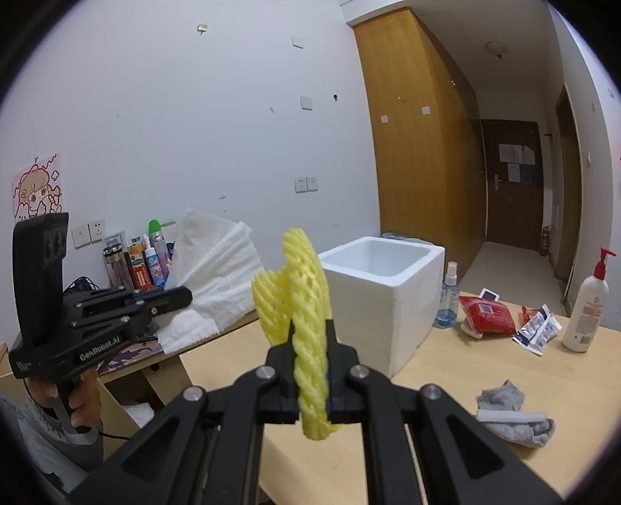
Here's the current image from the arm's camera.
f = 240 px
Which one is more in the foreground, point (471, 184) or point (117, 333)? Point (117, 333)
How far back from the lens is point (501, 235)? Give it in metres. Roughly 2.95 m
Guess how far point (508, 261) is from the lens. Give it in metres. Roughly 2.35 m
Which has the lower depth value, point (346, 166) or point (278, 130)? Point (278, 130)
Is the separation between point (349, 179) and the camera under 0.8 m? No
